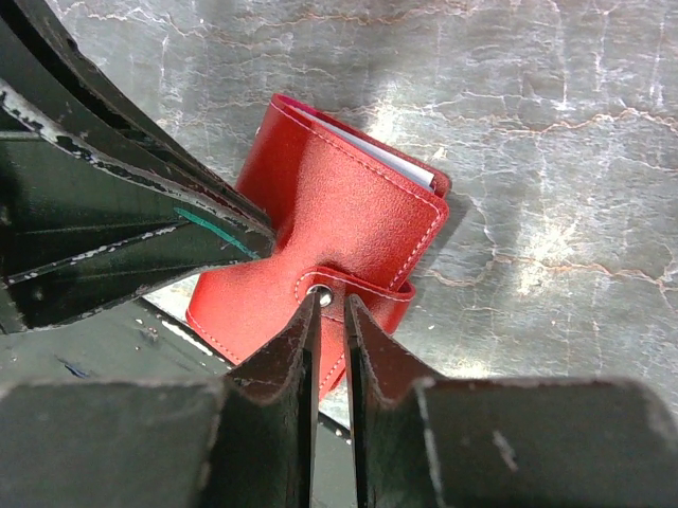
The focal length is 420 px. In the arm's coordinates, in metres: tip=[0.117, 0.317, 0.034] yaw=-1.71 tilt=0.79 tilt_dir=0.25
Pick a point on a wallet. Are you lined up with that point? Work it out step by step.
Wallet: at (356, 209)
Going straight down, the gripper lands at: (336, 300)
Error right in the image ≈ 0.007 m
Error up in the image ≈ 0.034 m
Image right, in the arm's axes = (cos(yaw), sin(yaw)) = (cos(-1.71), sin(-1.71)) = (-0.139, -0.990)
Image up, in the arm's axes = (-sin(yaw), cos(yaw)) = (0.990, -0.139)
Move = error right * image right + error up * image up = 0.007 * (-0.139, -0.990) + 0.034 * (0.990, -0.139) = (0.033, -0.012) m
Target = tip + move = (0.117, 0.317) + (0.033, -0.012) = (0.150, 0.305) m
Distance to move = sqrt(0.033^2 + (-0.012)^2) = 0.035 m
Lined up (within 0.02 m)? 0.035 >= 0.02, so no
